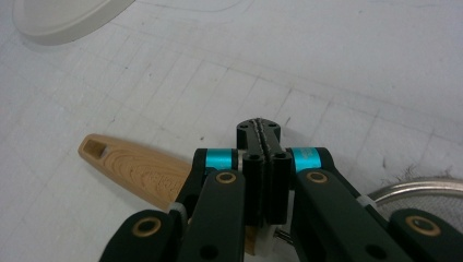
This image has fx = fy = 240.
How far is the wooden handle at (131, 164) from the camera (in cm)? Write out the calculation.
Physical size ≈ 2.2 cm
Edge pixels: (121, 185), (140, 147)
Apparent size = √((140 − 121)² + (185 − 147)²) = 42 px
Depth = focal length × physical size / apparent size = 240 × 2.2 / 42 = 12.6 cm
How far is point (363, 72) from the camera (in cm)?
10.6
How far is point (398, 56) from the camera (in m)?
0.103
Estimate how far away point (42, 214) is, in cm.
14.6
